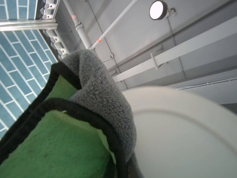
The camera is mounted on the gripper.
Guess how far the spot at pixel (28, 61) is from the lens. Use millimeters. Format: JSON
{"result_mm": 564}
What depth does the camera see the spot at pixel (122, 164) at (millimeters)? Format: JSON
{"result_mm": 60}
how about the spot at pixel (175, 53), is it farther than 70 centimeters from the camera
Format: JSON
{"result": true}
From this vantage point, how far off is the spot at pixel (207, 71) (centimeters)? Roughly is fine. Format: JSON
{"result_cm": 163}
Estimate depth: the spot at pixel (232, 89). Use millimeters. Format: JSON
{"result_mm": 1273}
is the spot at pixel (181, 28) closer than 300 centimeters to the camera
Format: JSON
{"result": true}
